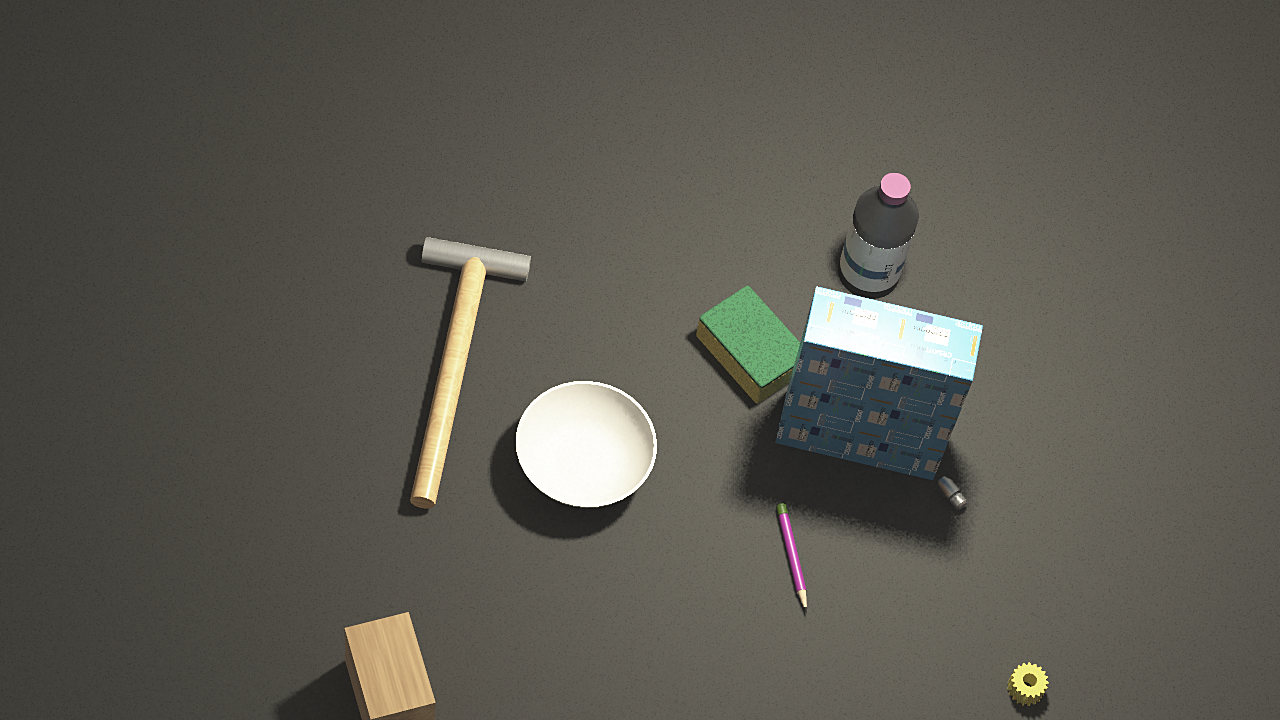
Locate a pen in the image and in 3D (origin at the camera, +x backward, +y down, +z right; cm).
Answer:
(792, 553), at (-275.3, 19.1, 15.1)

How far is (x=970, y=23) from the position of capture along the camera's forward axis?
3.100m

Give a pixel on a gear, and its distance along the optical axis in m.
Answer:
[1028,677], 2.708 m

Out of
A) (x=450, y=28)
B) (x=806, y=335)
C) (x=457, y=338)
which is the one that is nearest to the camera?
(x=806, y=335)

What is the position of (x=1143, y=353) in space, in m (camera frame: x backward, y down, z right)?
(-2.912, -0.007, 0.526)

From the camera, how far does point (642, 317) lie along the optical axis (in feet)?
9.449

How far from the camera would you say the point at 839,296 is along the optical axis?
2.664m

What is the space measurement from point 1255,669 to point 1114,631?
143 millimetres

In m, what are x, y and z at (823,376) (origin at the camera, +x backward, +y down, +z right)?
(-2.686, 0.016, 0.177)

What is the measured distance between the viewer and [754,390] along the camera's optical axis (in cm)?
282.6

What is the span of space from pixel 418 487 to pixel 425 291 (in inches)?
9.39

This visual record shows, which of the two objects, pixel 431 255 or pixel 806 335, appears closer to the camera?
pixel 806 335

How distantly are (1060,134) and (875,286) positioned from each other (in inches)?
12.19

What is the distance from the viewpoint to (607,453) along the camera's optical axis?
110.05 inches

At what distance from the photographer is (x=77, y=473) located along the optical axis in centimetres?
273.8

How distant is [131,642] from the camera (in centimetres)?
265.7

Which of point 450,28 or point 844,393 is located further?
point 450,28

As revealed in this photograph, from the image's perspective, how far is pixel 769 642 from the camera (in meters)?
2.715

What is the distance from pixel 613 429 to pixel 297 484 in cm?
32.0
